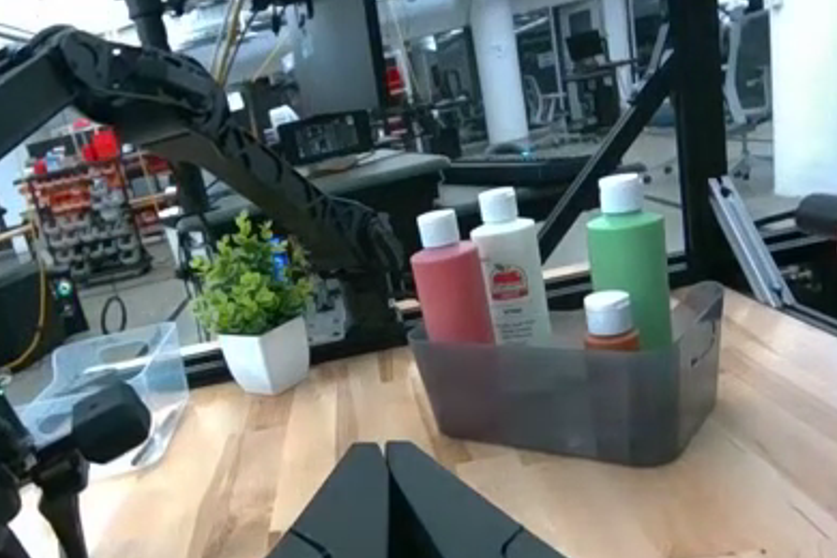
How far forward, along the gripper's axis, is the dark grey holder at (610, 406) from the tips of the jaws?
The axial distance from the jaws to the dark grey holder at (610, 406) is 29.9 centimetres.
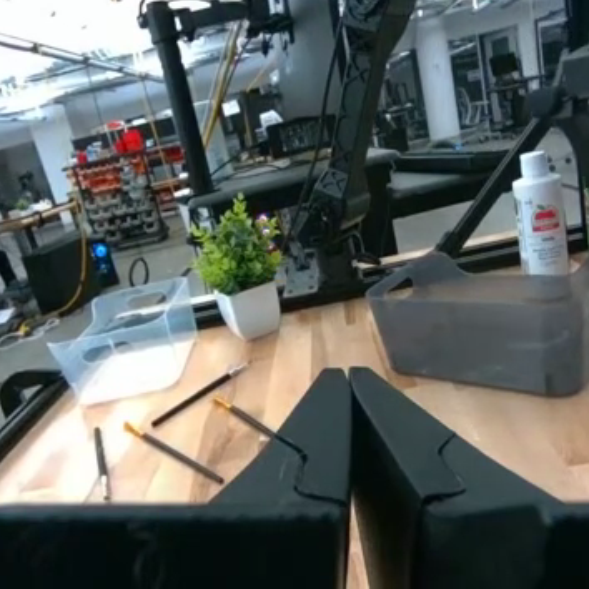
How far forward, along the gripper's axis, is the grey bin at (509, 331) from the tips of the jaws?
The axial distance from the jaws to the grey bin at (509, 331) is 30.6 centimetres.
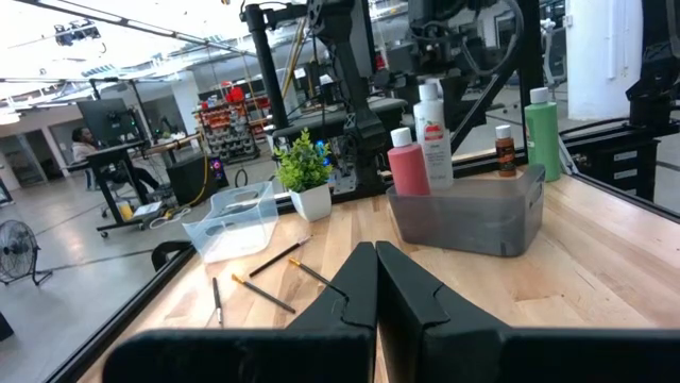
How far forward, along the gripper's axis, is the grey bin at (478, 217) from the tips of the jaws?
The axial distance from the jaws to the grey bin at (478, 217) is 30.7 centimetres.
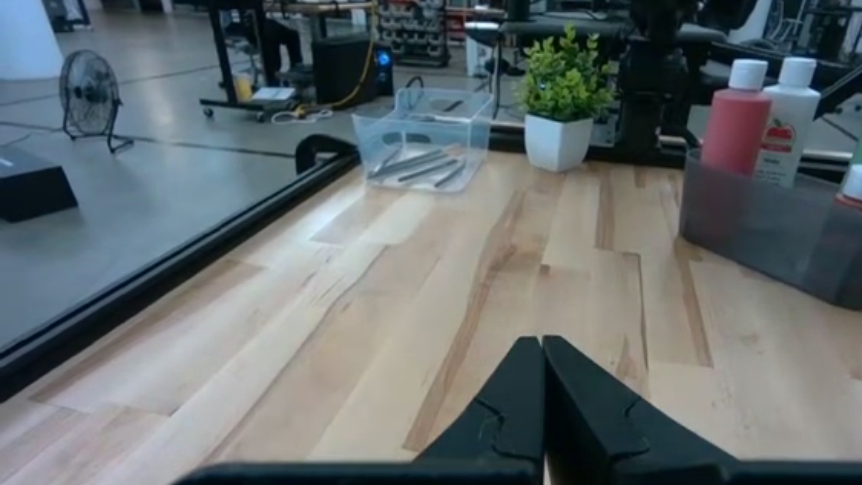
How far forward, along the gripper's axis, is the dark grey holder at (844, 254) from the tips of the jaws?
The axial distance from the jaws to the dark grey holder at (844, 254) is 26.8 centimetres.
